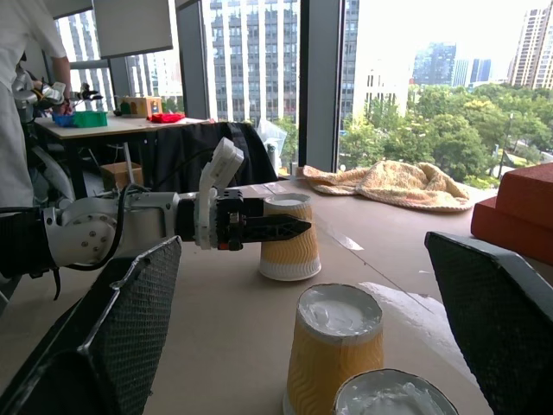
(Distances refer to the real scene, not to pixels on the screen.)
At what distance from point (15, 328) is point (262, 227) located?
0.259 m

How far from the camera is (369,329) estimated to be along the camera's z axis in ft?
0.624

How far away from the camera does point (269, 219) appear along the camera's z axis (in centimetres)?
35.8

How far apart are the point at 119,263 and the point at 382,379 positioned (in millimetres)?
135

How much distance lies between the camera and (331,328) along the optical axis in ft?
0.641

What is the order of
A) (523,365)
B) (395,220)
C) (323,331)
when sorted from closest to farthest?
(523,365) → (323,331) → (395,220)

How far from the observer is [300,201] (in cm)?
37.8

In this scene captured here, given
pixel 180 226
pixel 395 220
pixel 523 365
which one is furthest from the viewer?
pixel 395 220

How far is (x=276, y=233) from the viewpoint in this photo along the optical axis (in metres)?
0.358

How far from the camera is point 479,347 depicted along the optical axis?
0.076 meters

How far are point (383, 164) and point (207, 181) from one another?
459mm

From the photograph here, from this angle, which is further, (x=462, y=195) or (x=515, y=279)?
(x=462, y=195)

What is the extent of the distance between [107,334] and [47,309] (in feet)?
1.205

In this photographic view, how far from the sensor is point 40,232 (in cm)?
31.1

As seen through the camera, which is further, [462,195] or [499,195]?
[462,195]

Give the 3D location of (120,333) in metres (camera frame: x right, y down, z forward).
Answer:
(-0.029, 0.024, 0.065)

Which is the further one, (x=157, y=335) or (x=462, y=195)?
(x=462, y=195)

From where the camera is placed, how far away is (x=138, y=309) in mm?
72

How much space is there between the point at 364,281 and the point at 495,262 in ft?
1.010

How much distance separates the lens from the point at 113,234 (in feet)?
1.084

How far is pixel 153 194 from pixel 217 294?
124mm

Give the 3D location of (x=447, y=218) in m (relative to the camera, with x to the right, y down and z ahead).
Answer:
(0.270, 0.016, 0.526)

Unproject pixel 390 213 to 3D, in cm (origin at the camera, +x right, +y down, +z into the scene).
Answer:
(19.0, 0.9, 55.2)
